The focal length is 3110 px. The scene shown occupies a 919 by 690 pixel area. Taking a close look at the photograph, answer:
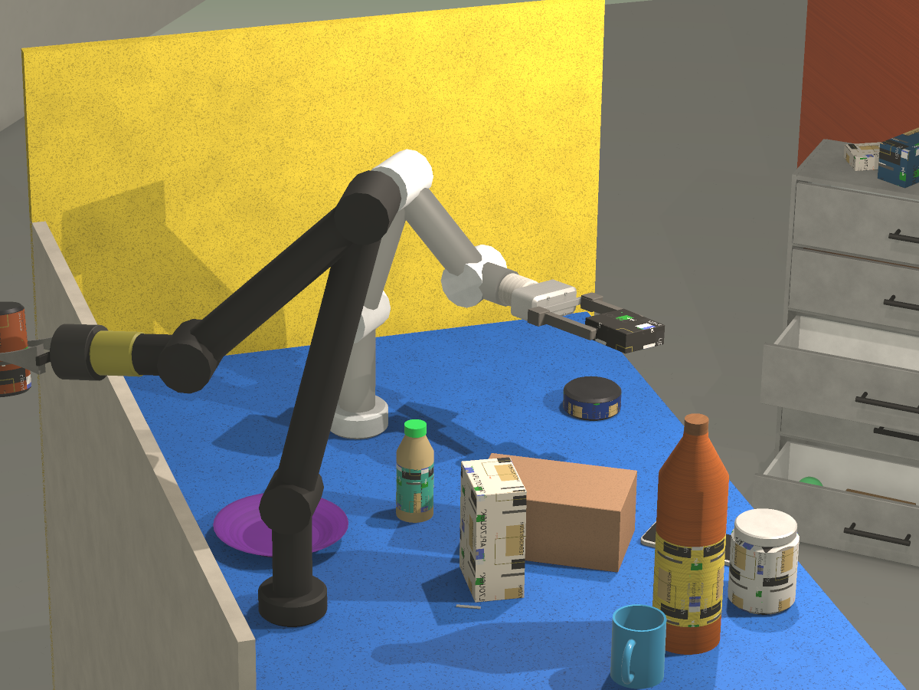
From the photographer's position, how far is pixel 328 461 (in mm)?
4403

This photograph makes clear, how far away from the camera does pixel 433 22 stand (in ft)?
15.071

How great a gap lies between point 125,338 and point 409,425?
51.5 cm

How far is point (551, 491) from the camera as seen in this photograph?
413.4 centimetres

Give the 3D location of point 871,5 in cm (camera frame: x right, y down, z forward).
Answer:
(89.6, -73.6, 676.1)

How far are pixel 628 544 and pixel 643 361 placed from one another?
2635 mm

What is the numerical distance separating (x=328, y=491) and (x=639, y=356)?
2.578m

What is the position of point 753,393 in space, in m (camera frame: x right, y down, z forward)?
(0.631, 0.104, 6.668)

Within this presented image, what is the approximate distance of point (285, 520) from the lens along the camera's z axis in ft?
12.878

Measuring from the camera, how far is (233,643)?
3483mm

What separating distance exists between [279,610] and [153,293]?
814 millimetres

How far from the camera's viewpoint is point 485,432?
449.4cm

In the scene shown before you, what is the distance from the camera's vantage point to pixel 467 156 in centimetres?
470.2

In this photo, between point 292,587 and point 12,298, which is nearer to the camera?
point 292,587

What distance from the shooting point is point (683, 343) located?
6894mm

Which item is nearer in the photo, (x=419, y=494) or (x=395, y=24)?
(x=419, y=494)

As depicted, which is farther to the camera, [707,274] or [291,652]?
[707,274]

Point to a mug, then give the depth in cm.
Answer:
(638, 646), 383.5 cm
